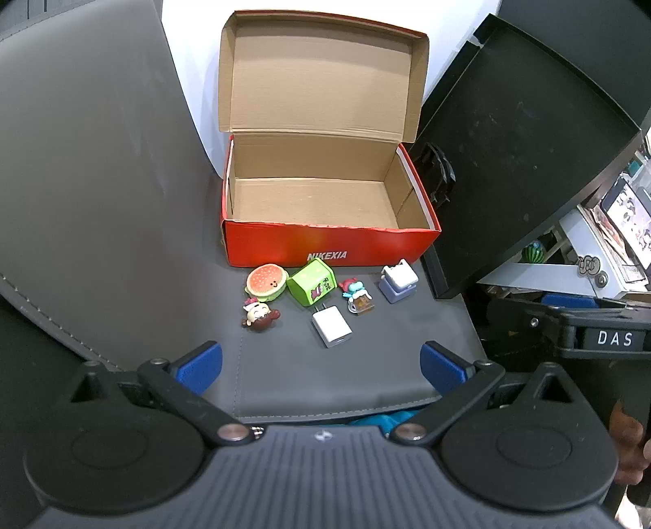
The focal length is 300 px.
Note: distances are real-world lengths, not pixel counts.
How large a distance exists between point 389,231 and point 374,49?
33.7 centimetres

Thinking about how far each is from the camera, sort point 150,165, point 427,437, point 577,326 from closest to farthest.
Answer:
point 427,437 < point 577,326 < point 150,165

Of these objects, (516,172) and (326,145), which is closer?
(516,172)

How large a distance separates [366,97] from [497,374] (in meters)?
0.518

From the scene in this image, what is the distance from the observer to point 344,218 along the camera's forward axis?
1.794ft

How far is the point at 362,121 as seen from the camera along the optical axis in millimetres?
493

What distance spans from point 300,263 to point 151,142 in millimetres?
276

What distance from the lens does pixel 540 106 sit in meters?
0.320

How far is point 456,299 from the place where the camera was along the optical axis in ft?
1.653

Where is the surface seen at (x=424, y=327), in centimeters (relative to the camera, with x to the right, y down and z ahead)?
(16.0, 8.8, 45.6)

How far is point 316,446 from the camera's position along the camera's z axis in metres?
0.056

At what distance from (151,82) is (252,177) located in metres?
0.304

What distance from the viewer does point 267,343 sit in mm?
395

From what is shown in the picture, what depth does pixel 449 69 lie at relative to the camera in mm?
455

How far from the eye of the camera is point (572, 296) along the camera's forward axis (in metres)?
0.313

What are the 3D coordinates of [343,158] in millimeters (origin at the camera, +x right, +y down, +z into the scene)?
(39, -217, 549)

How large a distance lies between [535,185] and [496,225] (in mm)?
94

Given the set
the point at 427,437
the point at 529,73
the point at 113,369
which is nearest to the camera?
the point at 427,437

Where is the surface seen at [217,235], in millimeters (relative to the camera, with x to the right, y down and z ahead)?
(-171, -59, 468)

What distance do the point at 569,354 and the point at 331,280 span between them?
0.349 m

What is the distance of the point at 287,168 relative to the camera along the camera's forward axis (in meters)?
0.555

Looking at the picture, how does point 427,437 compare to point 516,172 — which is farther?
point 516,172

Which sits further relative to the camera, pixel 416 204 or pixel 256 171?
pixel 256 171
